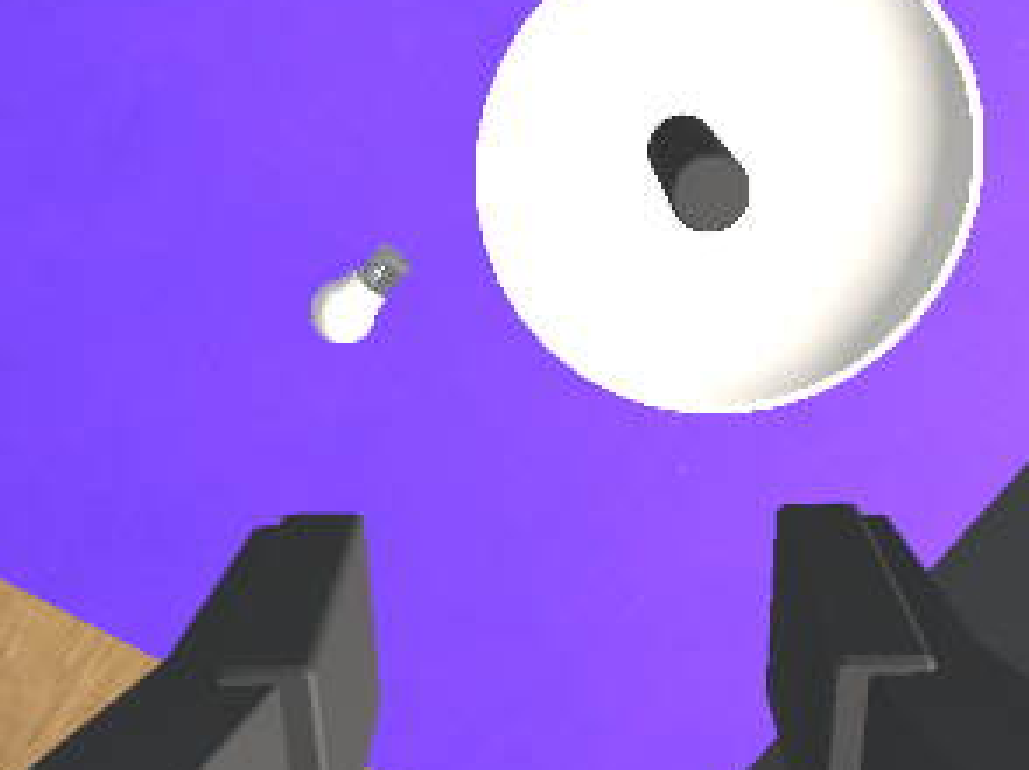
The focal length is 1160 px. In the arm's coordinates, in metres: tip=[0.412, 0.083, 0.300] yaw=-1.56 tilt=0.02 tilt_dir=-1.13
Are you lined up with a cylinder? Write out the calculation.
Cylinder: pixel (698, 173)
Going straight down, the gripper lands at: (542, 113)
Gap right in the picture ~ 0.044 m
Gap up in the picture ~ -0.008 m
Picture right, in the arm's axes = (cos(yaw), sin(yaw)) = (cos(-1.56), sin(-1.56)) = (0.011, -1.000)
Picture up, in the arm's axes = (-sin(yaw), cos(yaw)) = (1.000, 0.011)
Move = gap right * picture right + gap up * picture up = 0.044 * (0.011, -1.000) + (-0.008) * (1.000, 0.011) = (-0.008, -0.044) m
New position = tip + move = (0.412, 0.083) + (-0.008, -0.044) = (0.404, 0.039) m
Distance to move = sqrt((-0.008)**2 + (-0.044)**2) = 0.045 m
Lined up (within 0.02 m)? 0.045 >= 0.02, so no
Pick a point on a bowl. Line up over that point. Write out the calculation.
Bowl: pixel (799, 110)
Going straight down, the gripper lands at: (542, 113)
Gap right in the picture ~ 0.089 m
Gap up in the picture ~ -0.002 m
Picture right, in the arm's axes = (cos(yaw), sin(yaw)) = (cos(-1.56), sin(-1.56)) = (0.011, -1.000)
Picture up, in the arm's axes = (-sin(yaw), cos(yaw)) = (1.000, 0.011)
Move = gap right * picture right + gap up * picture up = 0.089 * (0.011, -1.000) + (-0.002) * (1.000, 0.011) = (-0.001, -0.089) m
New position = tip + move = (0.412, 0.083) + (-0.001, -0.089) = (0.411, -0.006) m
Distance to move = sqrt((-0.001)**2 + (-0.089)**2) = 0.089 m
Already lined up (within 0.02 m)? 0.089 >= 0.02, so no
